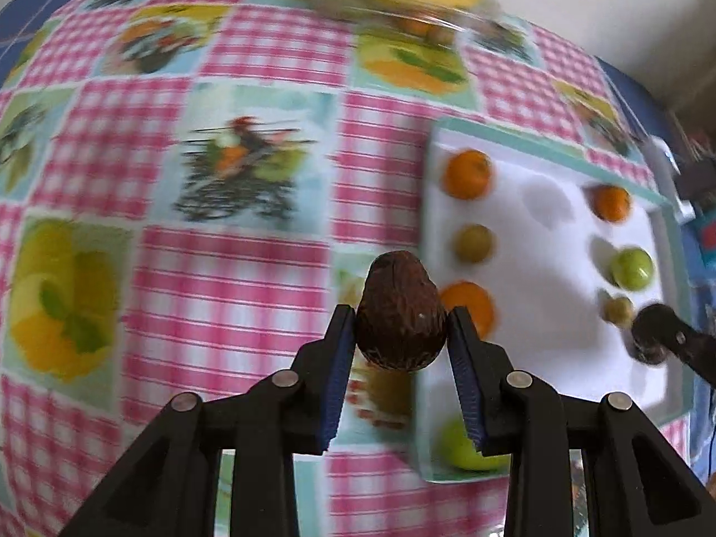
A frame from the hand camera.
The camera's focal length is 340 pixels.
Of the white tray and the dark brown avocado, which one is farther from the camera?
Looks like the white tray.
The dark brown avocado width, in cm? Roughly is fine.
roughly 3 cm
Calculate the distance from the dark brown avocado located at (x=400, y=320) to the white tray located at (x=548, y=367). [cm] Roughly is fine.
I'd say 16 cm.
